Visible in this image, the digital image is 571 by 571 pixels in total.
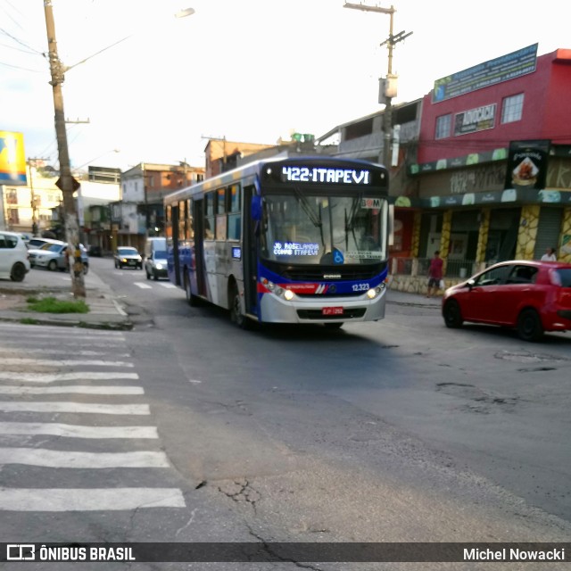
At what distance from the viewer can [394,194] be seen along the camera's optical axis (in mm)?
26047

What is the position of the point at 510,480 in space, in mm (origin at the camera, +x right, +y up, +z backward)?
(1835, -1588, -3980)

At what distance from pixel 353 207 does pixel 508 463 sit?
629 centimetres

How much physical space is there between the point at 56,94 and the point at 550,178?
58.9 feet

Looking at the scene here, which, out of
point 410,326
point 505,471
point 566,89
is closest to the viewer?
point 505,471

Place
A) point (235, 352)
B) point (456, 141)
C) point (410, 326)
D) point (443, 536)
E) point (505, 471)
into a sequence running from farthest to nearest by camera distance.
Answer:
point (456, 141)
point (410, 326)
point (235, 352)
point (505, 471)
point (443, 536)

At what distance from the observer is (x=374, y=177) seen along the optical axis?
990 centimetres

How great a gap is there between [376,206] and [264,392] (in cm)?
500

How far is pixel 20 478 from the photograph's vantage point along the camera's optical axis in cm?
374

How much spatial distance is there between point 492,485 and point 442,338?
7.45 metres

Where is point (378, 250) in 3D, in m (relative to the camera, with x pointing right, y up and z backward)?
(1.90, 0.72, -9.95)

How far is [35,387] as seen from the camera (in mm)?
6195

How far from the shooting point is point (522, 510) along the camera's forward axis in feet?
11.5

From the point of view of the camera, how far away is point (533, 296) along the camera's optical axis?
33.2ft

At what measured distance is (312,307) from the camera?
947 cm

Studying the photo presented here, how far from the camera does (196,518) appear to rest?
3.29 meters

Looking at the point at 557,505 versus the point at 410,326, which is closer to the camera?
the point at 557,505

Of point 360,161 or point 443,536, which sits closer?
point 443,536

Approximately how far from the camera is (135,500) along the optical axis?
350cm

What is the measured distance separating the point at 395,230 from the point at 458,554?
1040 inches

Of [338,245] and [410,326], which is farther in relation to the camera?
[410,326]

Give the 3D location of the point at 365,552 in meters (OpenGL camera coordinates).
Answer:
(0.48, -1.62, -2.96)

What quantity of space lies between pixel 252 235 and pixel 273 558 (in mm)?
7574
